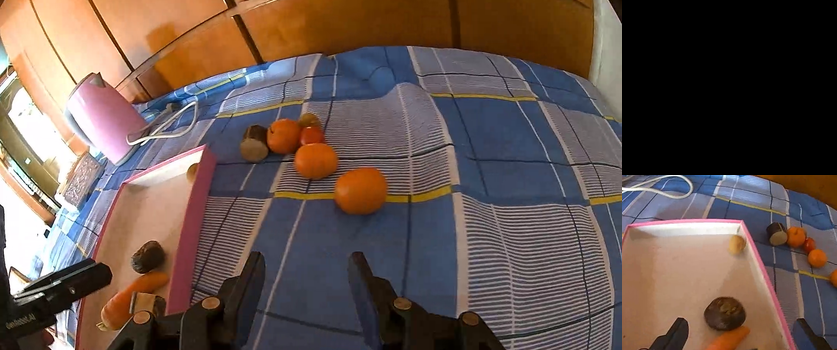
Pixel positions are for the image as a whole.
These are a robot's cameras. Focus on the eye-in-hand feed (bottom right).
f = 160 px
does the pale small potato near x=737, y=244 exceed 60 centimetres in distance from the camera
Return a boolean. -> False
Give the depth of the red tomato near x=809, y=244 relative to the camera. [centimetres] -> Approx. 27.3 centimetres
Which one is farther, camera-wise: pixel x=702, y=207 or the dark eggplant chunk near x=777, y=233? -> Pixel x=702, y=207
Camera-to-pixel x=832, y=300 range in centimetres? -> Approx. 22.6 centimetres
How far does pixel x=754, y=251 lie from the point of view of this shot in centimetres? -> Approx. 22.0 centimetres
